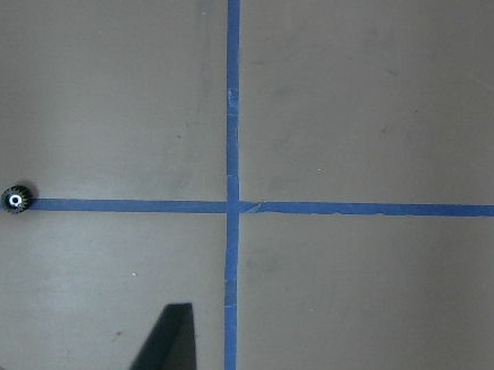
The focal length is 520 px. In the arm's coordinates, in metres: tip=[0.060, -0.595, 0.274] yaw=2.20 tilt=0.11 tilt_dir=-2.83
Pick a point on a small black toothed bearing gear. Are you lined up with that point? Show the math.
Small black toothed bearing gear: at (17, 199)
Going straight down, the gripper lands at: (316, 190)
Gap right in the image: about -0.241 m
Gap up in the image: about 0.000 m
Image right, in the arm's axes = (cos(yaw), sin(yaw)) = (cos(2.20), sin(2.20)) = (-0.589, 0.808)
Image up, in the arm's axes = (-sin(yaw), cos(yaw)) = (-0.808, -0.589)
Move = gap right * image right + gap up * image up = -0.241 * (-0.589, 0.808) + 0.000 * (-0.808, -0.589) = (0.142, -0.195) m
New position = tip + move = (0.060, -0.595) + (0.142, -0.195) = (0.202, -0.790) m
Length of the move = sqrt(0.142^2 + (-0.195)^2) = 0.241 m
Lined up (within 0.02 m)? 0.241 >= 0.02, so no
